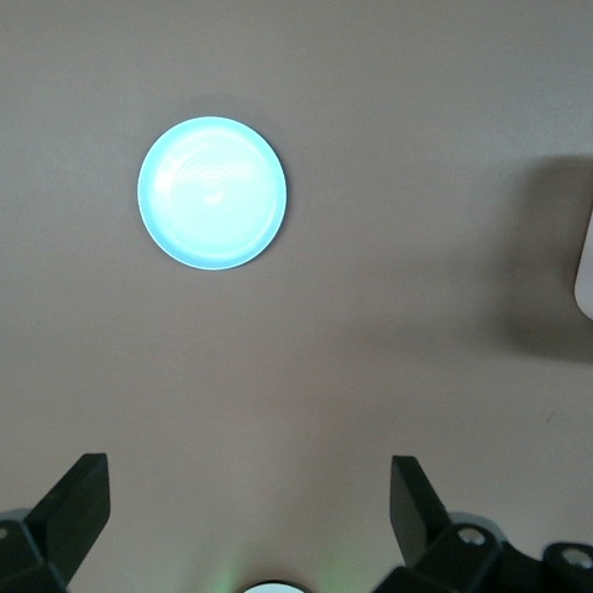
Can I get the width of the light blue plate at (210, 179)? 18.3 cm
